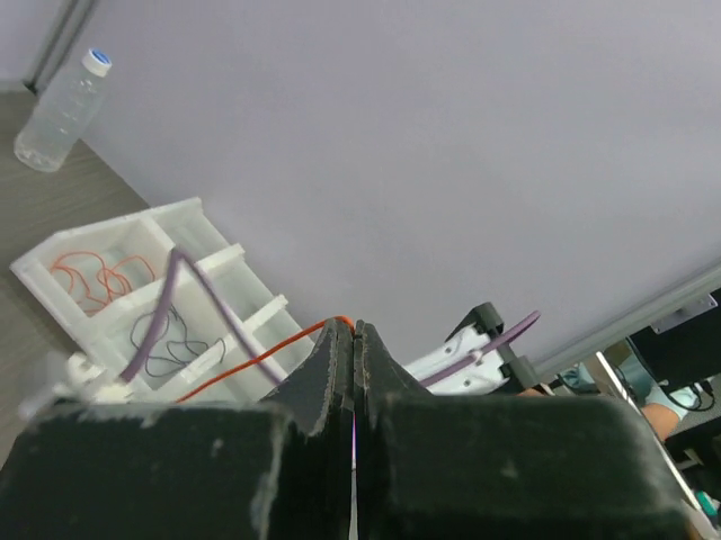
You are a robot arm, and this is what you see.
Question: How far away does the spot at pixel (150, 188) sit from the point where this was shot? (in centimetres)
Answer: I'd say 85.5 cm.

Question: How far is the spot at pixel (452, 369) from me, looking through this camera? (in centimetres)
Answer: It's 40.2 cm away.

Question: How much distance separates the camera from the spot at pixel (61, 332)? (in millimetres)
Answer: The camera is 556 mm from the spot at pixel (61, 332).

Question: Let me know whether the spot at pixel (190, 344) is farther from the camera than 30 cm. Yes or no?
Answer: yes

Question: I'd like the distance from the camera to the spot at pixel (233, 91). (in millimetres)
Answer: 745 mm or so.

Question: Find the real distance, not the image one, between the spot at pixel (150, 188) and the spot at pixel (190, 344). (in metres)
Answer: They're about 0.355 m apart.

